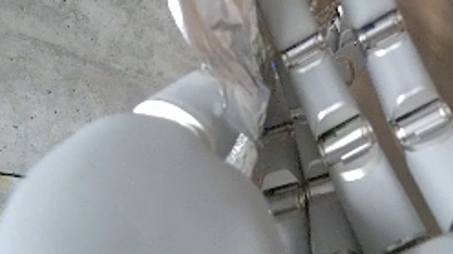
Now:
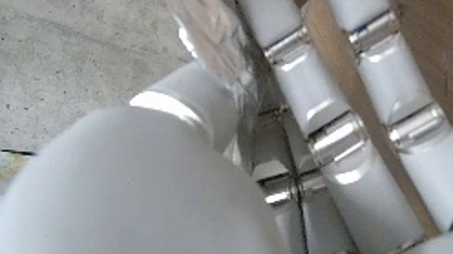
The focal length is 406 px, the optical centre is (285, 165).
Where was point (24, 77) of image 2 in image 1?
[14, 95]
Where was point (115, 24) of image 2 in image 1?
[110, 46]
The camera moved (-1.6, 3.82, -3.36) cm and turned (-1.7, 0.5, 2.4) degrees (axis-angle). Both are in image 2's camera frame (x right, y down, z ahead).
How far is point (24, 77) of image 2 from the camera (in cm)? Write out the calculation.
In image 1: (14, 95)
Lens distortion: small, but non-square pixels can throw off triangulation
Estimated depth ≈ 85.2 cm
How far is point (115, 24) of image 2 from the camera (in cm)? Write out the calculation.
In image 1: (110, 46)
Lens distortion: small, but non-square pixels can throw off triangulation
Estimated depth ≈ 82.4 cm
